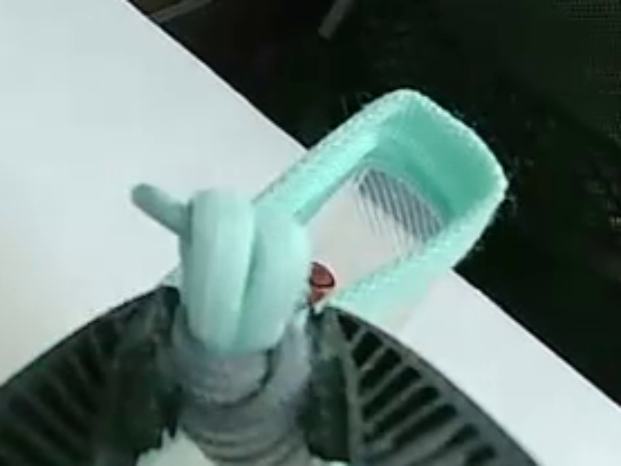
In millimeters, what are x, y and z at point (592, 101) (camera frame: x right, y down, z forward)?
(201, -94, 723)

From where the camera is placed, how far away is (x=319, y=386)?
4.81 inches

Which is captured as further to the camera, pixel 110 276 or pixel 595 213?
pixel 595 213

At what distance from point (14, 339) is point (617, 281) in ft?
1.74

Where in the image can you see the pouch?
(395, 175)

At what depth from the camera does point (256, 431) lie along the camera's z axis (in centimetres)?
12.8

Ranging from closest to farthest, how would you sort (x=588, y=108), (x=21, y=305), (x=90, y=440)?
(x=90, y=440)
(x=21, y=305)
(x=588, y=108)

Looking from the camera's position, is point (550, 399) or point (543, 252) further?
point (543, 252)

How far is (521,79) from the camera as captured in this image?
29.13 inches

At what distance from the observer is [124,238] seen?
0.44 metres

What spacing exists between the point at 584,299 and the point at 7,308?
1.732 feet

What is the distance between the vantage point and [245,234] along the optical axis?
0.12 metres

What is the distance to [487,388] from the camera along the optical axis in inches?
19.05

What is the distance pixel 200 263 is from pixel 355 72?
0.70 metres

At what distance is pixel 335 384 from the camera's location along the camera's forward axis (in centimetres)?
12.0

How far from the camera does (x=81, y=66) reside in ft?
1.65

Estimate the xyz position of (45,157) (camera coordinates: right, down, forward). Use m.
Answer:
(-0.119, -0.034, 0.451)

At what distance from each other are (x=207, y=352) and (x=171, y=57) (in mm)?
436
